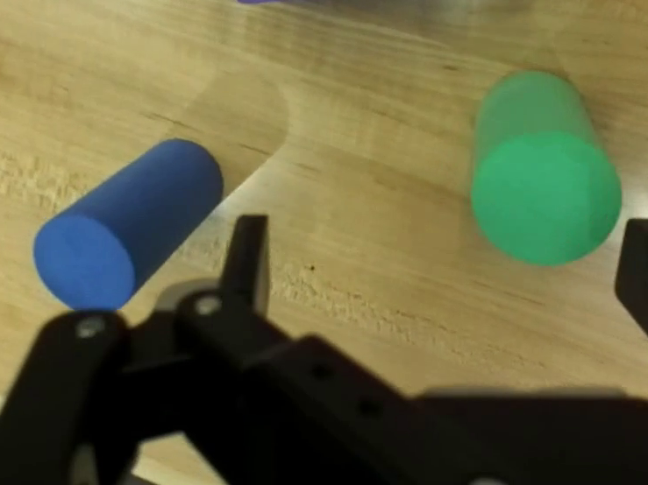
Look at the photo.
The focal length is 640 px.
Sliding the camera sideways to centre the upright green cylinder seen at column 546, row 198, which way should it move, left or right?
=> right
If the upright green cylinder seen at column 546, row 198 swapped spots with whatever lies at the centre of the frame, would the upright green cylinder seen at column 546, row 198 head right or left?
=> left
